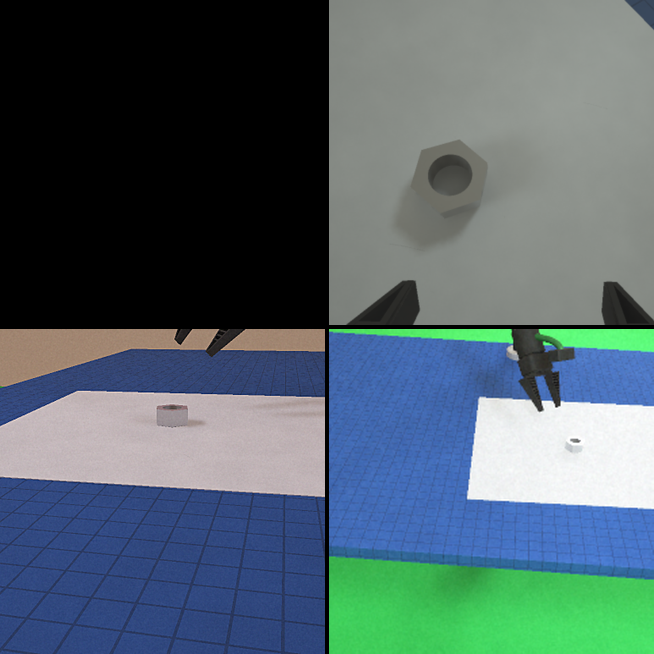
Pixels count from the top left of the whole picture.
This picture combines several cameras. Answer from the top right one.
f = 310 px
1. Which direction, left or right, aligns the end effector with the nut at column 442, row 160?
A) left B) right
A
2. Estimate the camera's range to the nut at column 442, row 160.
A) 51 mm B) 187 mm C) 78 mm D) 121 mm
B
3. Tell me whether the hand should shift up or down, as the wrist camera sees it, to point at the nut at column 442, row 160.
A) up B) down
A
